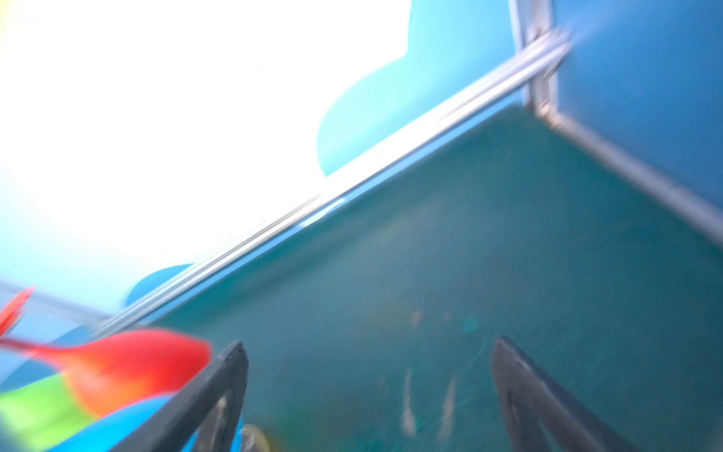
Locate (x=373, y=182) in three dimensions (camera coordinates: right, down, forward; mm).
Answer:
(19, -49, 542)

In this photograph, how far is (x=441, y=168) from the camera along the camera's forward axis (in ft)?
1.561

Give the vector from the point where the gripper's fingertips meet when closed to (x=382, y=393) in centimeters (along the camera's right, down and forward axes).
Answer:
(2.3, 16.5, 21.8)

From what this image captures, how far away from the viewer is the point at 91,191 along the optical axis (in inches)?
19.17

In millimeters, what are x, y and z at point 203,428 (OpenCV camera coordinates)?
(-50, 65, 79)

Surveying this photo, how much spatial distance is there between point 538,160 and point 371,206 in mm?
290

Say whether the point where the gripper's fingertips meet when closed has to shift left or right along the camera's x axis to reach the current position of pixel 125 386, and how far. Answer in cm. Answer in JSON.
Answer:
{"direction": "left", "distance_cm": 21.6}

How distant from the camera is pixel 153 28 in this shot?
348 mm

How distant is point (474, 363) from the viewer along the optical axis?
0.921 ft

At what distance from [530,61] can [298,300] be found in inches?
21.26

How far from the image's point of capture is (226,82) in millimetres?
402

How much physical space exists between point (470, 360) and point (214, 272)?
21.92 inches

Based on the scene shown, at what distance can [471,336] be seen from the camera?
0.972 ft

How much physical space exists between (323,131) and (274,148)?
98 mm

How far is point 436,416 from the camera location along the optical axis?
27.2 cm

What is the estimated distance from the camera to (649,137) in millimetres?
302

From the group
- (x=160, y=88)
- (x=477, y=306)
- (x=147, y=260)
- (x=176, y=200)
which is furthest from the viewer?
(x=147, y=260)

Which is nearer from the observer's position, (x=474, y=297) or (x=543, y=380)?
(x=543, y=380)

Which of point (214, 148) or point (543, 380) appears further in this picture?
point (214, 148)

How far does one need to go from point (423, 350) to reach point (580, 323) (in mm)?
165

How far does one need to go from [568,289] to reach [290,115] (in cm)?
45.7

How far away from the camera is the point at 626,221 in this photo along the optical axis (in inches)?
11.05

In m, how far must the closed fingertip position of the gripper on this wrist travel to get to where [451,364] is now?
0.252

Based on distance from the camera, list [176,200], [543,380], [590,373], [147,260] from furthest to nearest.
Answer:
[147,260] → [176,200] → [590,373] → [543,380]

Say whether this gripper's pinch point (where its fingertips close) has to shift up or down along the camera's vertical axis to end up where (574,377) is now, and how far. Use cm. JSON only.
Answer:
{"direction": "down", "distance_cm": 9.8}

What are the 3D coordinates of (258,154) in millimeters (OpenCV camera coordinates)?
(-203, -93, 488)

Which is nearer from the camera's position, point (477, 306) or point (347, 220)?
point (477, 306)
